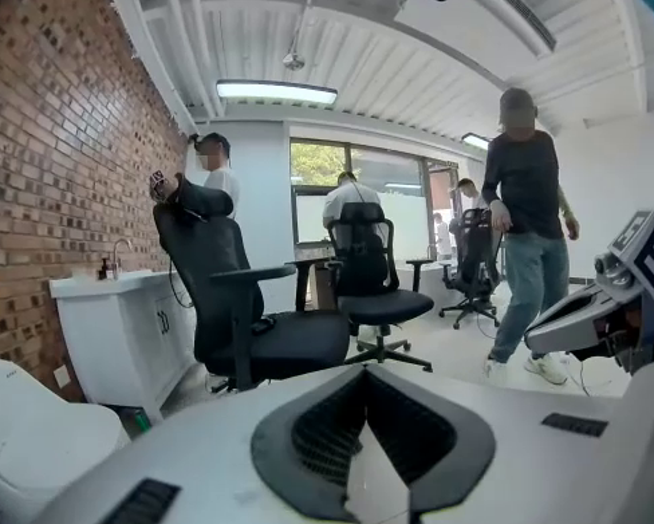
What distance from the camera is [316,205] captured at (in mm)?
2982

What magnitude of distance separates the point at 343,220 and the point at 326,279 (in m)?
0.78

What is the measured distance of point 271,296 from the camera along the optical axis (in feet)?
8.75

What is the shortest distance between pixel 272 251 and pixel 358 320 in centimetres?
191.2

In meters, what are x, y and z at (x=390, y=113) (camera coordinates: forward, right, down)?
(2.559, 0.902, -2.289)

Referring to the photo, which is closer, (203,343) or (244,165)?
(203,343)

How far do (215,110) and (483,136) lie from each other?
437.6 cm

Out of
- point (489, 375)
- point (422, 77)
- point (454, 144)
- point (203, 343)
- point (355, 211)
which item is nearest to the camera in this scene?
point (203, 343)

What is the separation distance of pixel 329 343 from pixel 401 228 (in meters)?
3.13

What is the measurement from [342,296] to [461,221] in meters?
1.33

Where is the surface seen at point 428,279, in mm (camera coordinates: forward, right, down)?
(2141, 1162, 207)

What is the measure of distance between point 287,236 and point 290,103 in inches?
73.84

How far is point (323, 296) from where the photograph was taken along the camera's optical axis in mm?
2087

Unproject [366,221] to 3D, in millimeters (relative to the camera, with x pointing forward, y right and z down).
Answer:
(1511, 300, -312)

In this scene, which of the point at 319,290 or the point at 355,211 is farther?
the point at 319,290

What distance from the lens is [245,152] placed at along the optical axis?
97.74 inches

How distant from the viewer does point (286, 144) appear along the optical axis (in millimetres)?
2592

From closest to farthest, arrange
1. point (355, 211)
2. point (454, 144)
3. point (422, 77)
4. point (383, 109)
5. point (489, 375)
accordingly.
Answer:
1. point (489, 375)
2. point (355, 211)
3. point (422, 77)
4. point (383, 109)
5. point (454, 144)

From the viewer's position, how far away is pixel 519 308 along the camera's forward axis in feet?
2.64

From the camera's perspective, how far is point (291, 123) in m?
2.55

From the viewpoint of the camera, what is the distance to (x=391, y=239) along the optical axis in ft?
5.03

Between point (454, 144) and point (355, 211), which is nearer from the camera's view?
point (355, 211)

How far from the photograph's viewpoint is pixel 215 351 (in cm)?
66.0
